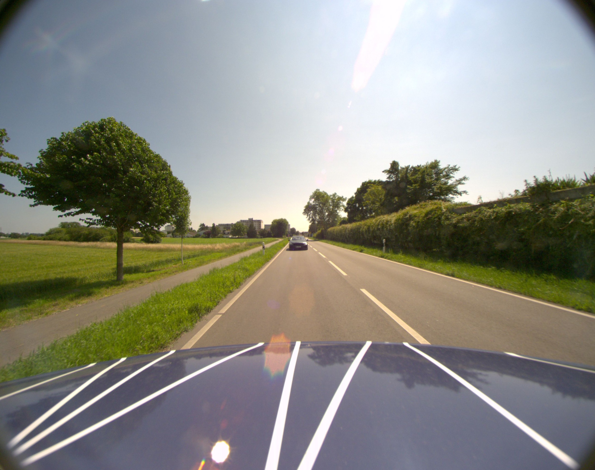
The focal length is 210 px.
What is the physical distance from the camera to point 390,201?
24.8 metres

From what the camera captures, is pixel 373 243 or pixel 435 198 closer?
pixel 373 243

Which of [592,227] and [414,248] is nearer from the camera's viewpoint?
[592,227]

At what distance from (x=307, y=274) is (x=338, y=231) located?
2893 centimetres

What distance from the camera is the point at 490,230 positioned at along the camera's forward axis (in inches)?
314

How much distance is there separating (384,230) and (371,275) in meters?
10.8

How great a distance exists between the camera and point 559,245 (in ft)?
19.1

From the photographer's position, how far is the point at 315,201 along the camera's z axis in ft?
207

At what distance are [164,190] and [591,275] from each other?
1509 cm

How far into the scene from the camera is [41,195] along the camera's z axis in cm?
916

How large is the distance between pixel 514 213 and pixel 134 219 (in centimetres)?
1745

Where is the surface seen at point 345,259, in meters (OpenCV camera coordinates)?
(3.03, 1.44, 13.54)

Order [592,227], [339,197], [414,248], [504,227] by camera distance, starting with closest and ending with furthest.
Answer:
1. [592,227]
2. [504,227]
3. [414,248]
4. [339,197]

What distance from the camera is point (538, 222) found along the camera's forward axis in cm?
625

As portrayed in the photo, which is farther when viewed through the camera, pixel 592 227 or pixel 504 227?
pixel 504 227

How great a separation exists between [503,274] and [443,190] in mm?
19136

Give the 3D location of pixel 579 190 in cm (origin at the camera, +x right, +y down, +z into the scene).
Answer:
(848, -143, 631)

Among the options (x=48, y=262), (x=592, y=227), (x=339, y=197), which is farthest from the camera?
(x=339, y=197)

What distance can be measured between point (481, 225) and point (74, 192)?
16640 millimetres

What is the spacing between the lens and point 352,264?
37.2ft

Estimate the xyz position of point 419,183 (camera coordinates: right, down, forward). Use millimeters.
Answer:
(13943, -6227, 24040)

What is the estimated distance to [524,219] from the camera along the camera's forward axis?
6667mm

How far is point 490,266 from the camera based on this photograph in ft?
26.6
